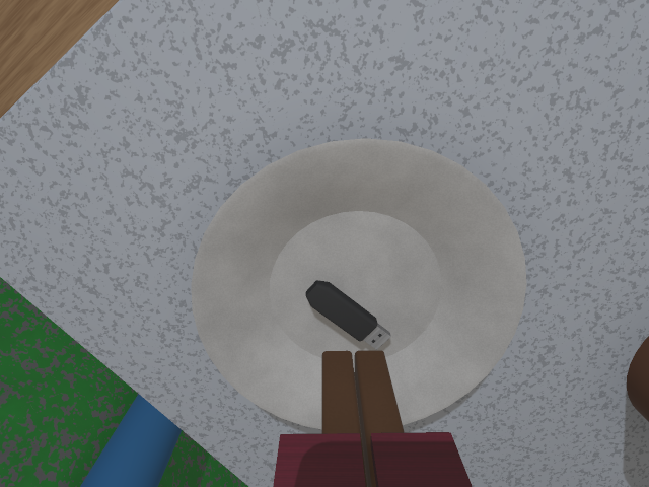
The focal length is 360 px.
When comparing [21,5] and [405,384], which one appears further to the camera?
[21,5]

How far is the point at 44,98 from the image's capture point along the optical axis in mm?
163

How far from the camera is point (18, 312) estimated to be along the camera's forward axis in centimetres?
54.6

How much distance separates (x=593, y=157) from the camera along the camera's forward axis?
17.5 cm

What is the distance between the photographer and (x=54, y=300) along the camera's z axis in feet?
0.660

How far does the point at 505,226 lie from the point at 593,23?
9.4cm

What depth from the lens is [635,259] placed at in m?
0.195

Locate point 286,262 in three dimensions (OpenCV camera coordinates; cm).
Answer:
(-2.0, 1.0, 18.9)

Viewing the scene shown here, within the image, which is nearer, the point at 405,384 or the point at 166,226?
the point at 166,226

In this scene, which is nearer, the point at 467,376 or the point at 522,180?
the point at 522,180

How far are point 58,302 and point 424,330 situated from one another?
209mm

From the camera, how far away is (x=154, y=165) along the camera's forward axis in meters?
0.174

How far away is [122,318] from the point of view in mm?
206

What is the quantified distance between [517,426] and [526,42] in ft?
0.759

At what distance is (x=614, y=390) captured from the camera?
0.752 ft

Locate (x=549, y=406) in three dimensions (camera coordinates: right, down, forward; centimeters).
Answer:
(14.7, 10.7, 23.4)

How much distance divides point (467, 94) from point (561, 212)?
0.080 m
